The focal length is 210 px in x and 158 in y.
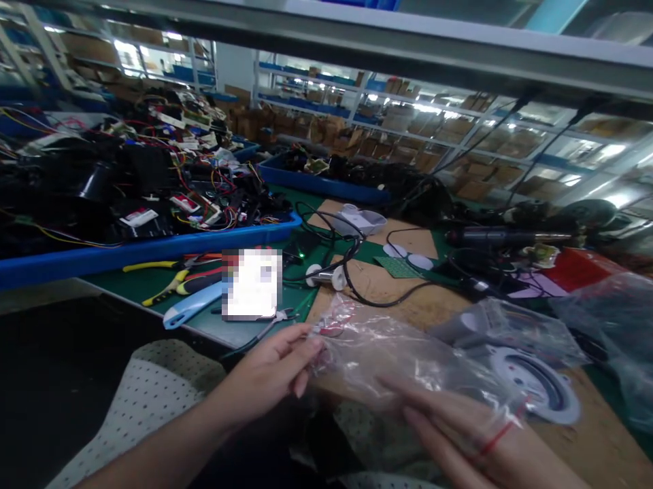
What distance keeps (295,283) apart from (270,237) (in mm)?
155

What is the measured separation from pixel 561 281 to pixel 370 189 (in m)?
0.67

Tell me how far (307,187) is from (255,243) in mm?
442

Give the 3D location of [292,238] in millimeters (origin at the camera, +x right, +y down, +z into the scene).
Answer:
(-83, -19, 514)

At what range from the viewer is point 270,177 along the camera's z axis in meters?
0.77

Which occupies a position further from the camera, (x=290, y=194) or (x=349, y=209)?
(x=290, y=194)

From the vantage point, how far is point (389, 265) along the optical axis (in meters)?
0.50

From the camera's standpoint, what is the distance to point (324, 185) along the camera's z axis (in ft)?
2.61

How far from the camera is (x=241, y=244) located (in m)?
0.43

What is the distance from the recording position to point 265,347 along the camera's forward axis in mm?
217

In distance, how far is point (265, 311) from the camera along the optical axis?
1.049 feet

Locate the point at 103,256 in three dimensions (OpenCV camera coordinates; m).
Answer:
(-0.344, 0.024, 0.295)

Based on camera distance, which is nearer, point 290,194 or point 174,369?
point 174,369

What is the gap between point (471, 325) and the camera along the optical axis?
0.965ft

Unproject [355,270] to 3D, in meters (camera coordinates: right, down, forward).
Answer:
(0.060, 0.073, 0.456)

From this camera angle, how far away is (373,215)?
0.64 m

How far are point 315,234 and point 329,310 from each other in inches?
11.71

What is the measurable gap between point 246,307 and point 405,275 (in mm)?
342

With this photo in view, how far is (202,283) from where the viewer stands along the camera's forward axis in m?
0.34

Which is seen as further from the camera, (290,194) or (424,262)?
(290,194)

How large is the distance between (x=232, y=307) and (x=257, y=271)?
92mm
